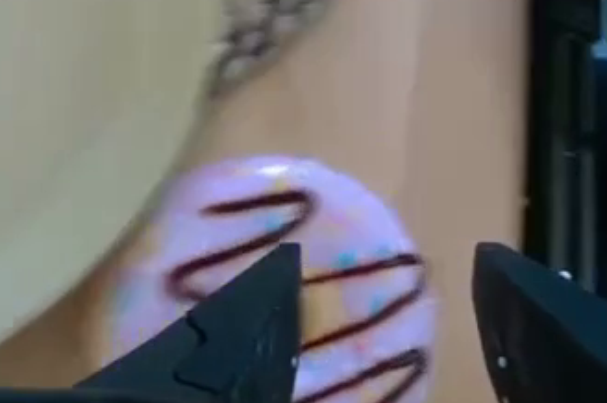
Determine if the pink donut at pixel (x=248, y=204) is positioned left of the end effector. -> Yes.
What's the distance to the pink donut at pixel (x=248, y=204) from the camera position? -> 14.1 cm.
